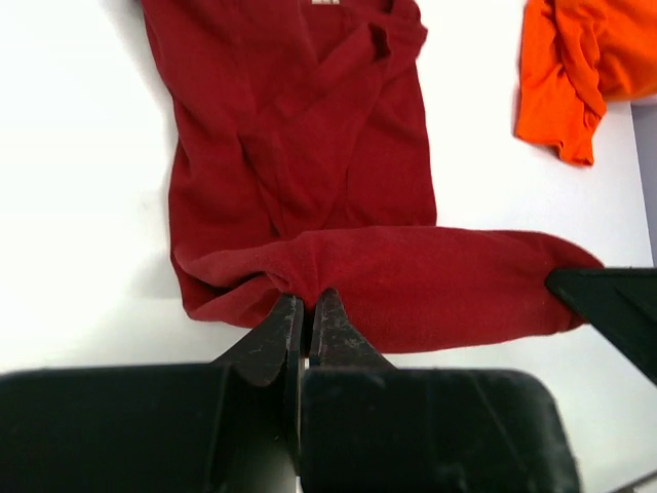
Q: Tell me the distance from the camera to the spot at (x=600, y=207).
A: ~21.3 inches
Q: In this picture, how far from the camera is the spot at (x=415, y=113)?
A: ~15.0 inches
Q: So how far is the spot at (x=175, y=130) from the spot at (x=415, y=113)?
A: ~8.7 inches
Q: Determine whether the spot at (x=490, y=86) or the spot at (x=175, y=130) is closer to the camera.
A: the spot at (x=175, y=130)
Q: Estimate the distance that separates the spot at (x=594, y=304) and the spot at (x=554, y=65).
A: ~16.4 inches
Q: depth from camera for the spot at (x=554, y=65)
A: ~20.1 inches
